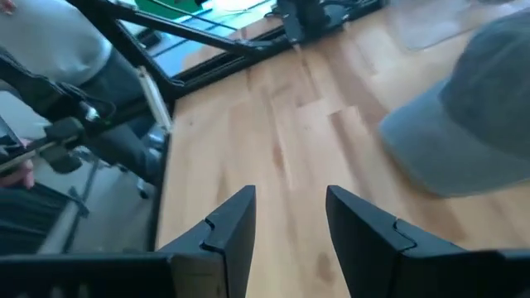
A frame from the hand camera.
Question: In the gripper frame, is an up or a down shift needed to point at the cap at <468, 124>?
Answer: Shift down.

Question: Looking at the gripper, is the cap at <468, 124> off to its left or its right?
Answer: For the cap at <468, 124>, it's right.

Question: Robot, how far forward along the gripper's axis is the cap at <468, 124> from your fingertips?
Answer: 18.5 centimeters along the approach axis.

